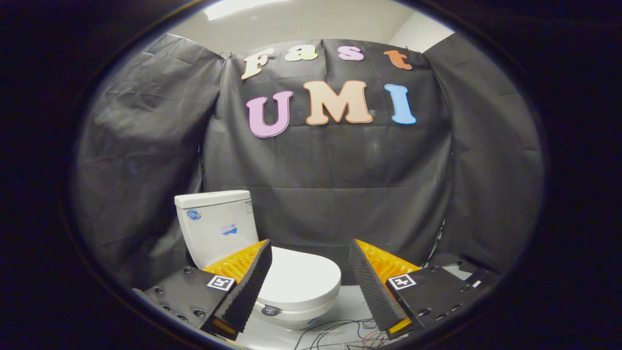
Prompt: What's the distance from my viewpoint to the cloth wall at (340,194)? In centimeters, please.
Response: approximately 80.9 cm

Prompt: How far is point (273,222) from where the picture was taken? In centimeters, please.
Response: approximately 84.6 cm

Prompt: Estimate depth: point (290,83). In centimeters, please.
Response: approximately 76.4 cm

